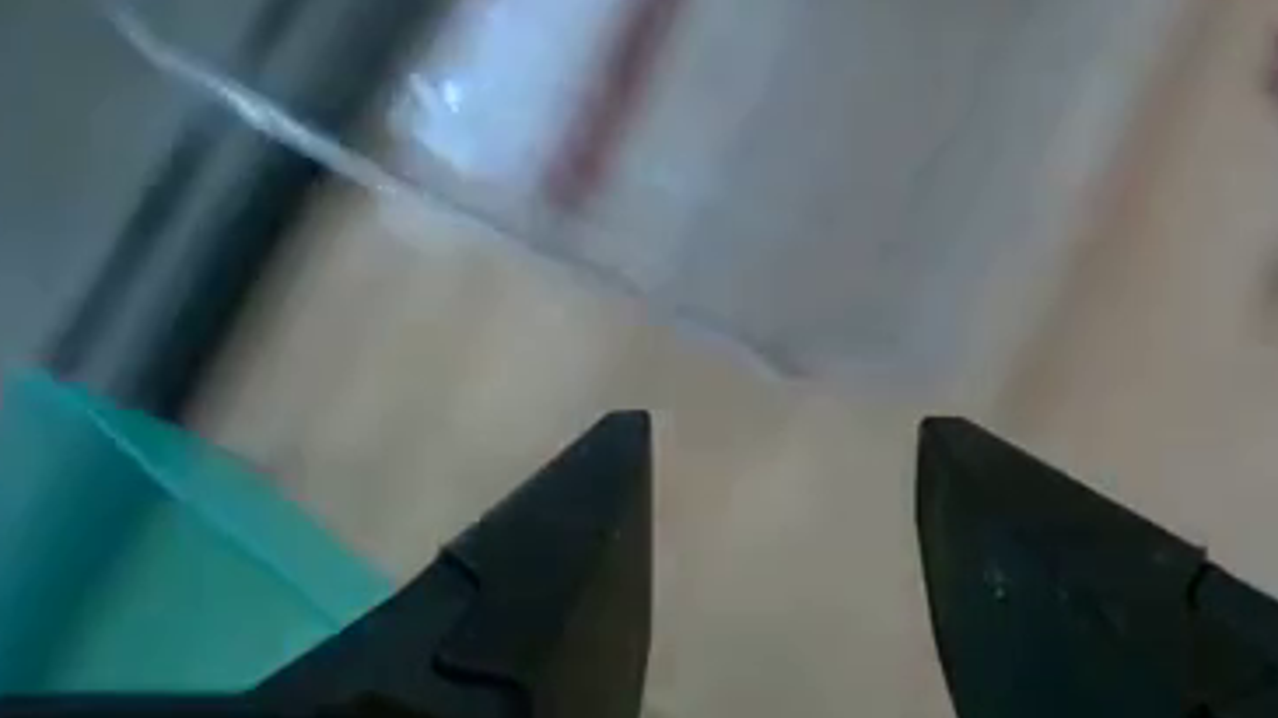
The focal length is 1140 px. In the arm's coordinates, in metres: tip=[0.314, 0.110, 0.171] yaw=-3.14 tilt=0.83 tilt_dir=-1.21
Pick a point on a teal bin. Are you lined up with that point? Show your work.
Teal bin: at (117, 572)
Going straight down, the gripper lands at: (1006, 636)
Offset right in the image ≈ -0.269 m
Offset up in the image ≈ 0.027 m
Image right, in the arm's axes = (cos(yaw), sin(yaw)) = (cos(-3.14), sin(-3.14)) = (-1.000, -0.002)
Image up, in the arm's axes = (-sin(yaw), cos(yaw)) = (0.002, -1.000)
Move = offset right × image right + offset up × image up = -0.269 × (-1.000, -0.002) + 0.027 × (0.002, -1.000) = (0.269, -0.026) m
New position = tip + move = (0.314, 0.110) + (0.269, -0.026) = (0.583, 0.084) m
Length of the move = √(0.269² + (-0.026)²) = 0.270 m
Lined up (within 0.02 m)? 0.270 ≥ 0.02, so no
